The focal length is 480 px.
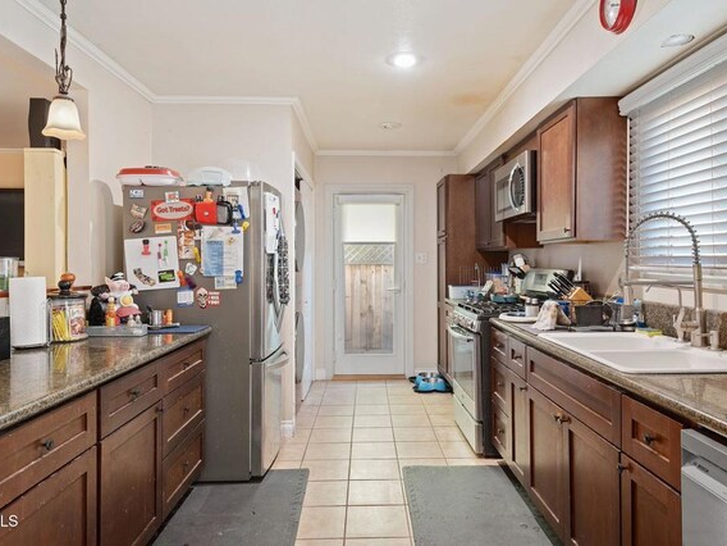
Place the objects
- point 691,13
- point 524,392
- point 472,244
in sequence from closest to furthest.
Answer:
point 691,13 < point 524,392 < point 472,244

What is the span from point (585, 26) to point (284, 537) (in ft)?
8.85

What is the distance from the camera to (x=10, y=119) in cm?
403

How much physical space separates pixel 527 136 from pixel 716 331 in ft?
6.45

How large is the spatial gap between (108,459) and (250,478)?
121 cm

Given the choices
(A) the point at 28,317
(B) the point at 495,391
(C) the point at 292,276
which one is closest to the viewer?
(A) the point at 28,317

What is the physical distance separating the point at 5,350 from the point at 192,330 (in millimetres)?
830

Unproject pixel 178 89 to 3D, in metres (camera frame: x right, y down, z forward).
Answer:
(-1.27, -1.26, 3.31)

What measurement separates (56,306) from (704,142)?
2.95 meters

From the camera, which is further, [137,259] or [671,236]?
[137,259]

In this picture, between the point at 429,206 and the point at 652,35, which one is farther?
the point at 429,206

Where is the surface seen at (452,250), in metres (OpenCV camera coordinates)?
(0.87, -0.22, 4.62)

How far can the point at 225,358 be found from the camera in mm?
2707

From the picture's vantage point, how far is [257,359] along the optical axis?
2.72m

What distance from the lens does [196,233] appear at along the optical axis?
2665mm

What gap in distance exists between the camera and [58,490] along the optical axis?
1.40 meters

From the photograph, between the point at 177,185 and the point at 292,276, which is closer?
the point at 177,185

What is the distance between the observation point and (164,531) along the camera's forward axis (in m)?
2.27

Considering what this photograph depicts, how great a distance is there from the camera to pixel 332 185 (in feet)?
17.0

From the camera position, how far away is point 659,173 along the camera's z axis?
7.63 ft

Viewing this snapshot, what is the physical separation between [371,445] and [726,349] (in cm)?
220

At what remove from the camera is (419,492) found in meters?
2.59

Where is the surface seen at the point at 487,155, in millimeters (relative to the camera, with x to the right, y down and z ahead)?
(1032, -977, 3959)
